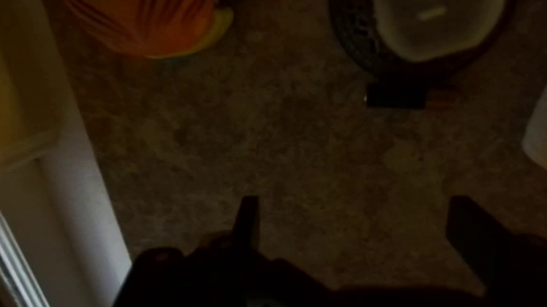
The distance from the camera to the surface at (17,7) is 30.4 cm.
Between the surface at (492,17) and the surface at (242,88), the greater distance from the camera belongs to the surface at (242,88).
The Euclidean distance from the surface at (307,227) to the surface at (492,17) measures 19.1 cm.
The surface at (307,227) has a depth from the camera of 26.2 cm.
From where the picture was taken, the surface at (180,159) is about 27.5 cm away.
